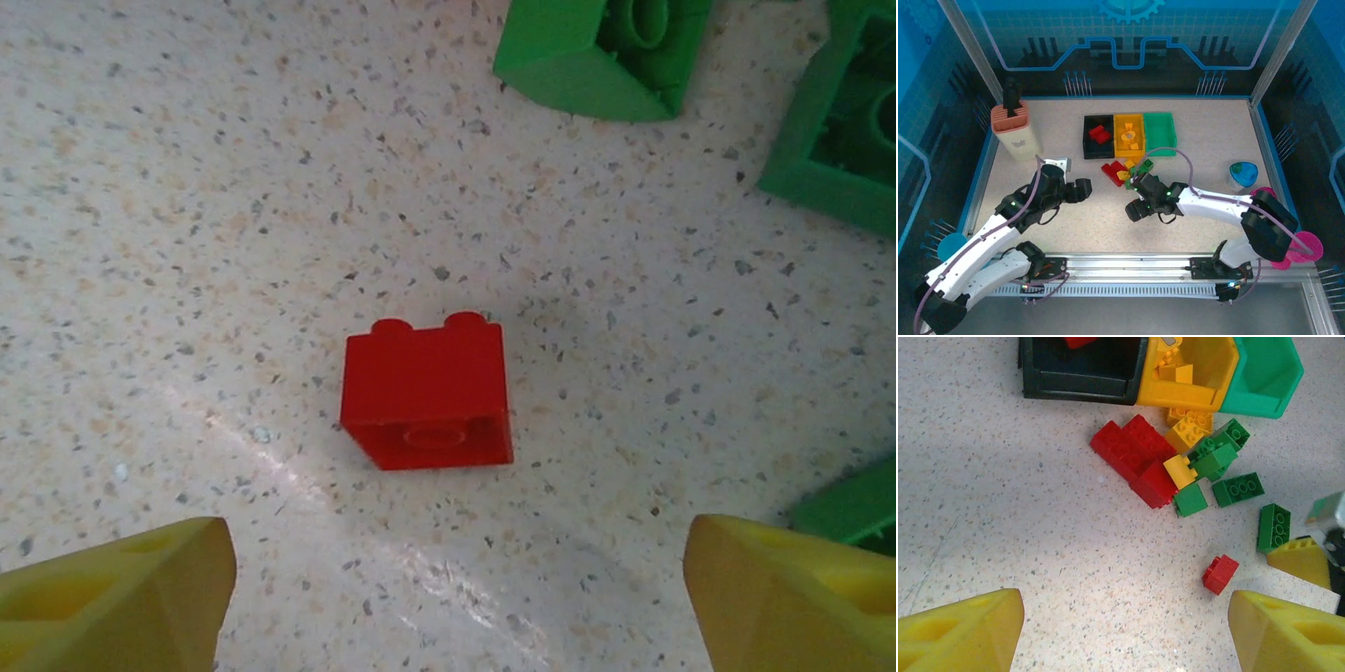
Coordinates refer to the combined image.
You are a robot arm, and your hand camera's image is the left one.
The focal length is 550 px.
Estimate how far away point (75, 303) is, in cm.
14.7
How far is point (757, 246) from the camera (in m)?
0.127
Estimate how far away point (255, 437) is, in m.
0.142
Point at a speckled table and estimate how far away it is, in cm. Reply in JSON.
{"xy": [211, 211], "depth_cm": 14.2}
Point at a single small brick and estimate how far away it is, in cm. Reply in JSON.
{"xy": [427, 387], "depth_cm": 10.3}
